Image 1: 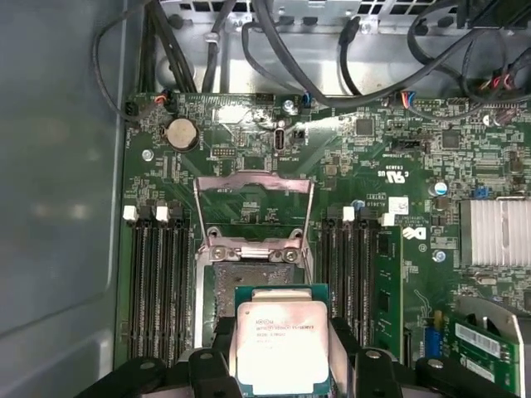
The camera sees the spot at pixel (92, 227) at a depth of 0.190 metres.
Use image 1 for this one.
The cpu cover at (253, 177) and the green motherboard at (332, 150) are 0.056 metres apart.
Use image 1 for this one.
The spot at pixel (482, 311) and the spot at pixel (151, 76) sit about 0.257 metres from each other.
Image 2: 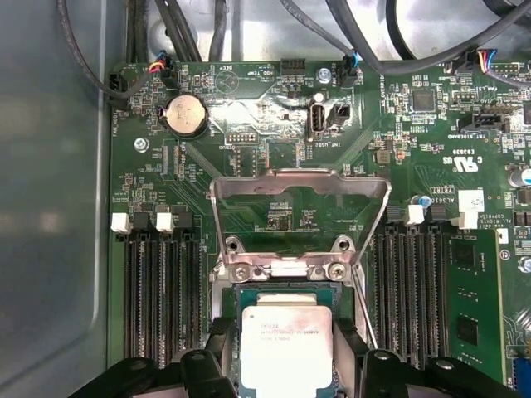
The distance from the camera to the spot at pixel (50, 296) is 0.124 metres.
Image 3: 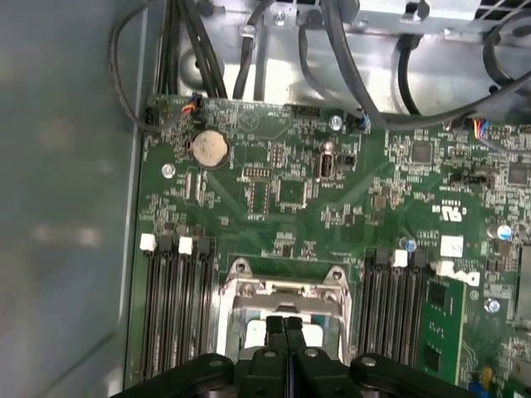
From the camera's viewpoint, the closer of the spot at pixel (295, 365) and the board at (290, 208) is the spot at pixel (295, 365).
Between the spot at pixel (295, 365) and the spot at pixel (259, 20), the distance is 0.193 metres.
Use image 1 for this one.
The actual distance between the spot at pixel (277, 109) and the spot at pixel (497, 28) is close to 0.132 metres.
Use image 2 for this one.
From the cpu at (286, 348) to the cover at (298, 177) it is 0.082 metres.
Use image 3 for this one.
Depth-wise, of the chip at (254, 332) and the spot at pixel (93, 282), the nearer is the spot at pixel (93, 282).
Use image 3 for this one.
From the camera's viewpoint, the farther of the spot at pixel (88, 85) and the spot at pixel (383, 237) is the spot at pixel (383, 237).
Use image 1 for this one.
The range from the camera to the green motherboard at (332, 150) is 0.221 metres.
